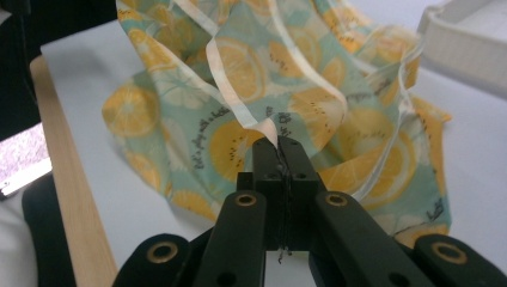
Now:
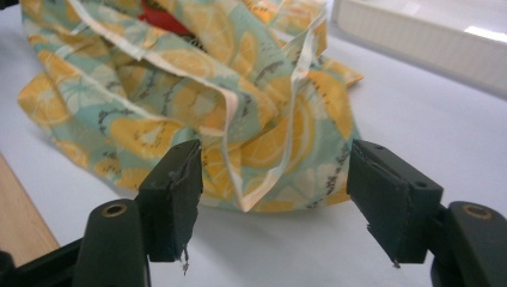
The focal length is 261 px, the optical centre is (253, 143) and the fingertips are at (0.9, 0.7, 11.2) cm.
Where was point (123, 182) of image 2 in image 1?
[178, 202]
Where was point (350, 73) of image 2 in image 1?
[436, 112]
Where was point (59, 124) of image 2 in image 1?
[133, 138]
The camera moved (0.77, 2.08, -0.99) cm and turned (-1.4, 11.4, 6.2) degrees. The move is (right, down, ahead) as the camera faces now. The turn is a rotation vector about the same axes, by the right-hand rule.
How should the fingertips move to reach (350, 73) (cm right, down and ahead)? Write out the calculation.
In image 1: (436, 112)
Lens distortion: small
Corrected for the turn = (436, 112) rotated by (1.4, -11.4, -6.2) degrees = (364, 94)
Shift in y = 94 − 73 = 21 px
Pixels from centre = 94 − 143 = -49 px
Depth = (focal length × move down − pixels from centre × move ahead) ÷ shift = (261 × 2.08 − (-49) × (-0.99)) ÷ 21 = (542.88 − 48.51) ÷ 21 = 494.37 ÷ 21 = 23.5 cm
Right of the camera ≈ 8.9 cm
Down from the camera ≈ -6.3 cm
From the fingertips = (right, down, depth) − fingertips = (8.9, -6.3, 23.5) − (0.9, 0.7, 11.2) = (8.0, -7.0, 12.3) cm
Would the fingertips close on that exact spot? no
